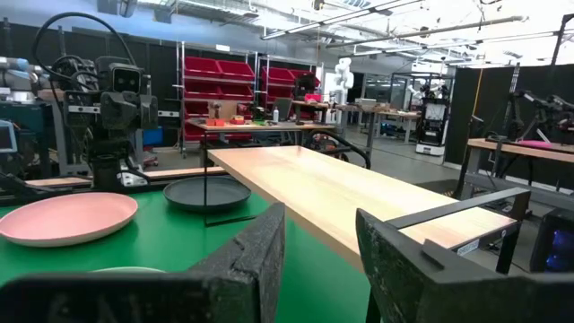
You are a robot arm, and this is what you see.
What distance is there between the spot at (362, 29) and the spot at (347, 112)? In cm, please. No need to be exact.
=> 211
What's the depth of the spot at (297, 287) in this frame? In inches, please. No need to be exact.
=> 15
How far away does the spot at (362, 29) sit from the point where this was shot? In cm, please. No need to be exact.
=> 495
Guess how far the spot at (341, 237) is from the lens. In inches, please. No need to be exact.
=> 9
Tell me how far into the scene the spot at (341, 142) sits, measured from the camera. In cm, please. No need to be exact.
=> 341
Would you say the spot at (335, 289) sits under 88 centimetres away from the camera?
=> Yes.
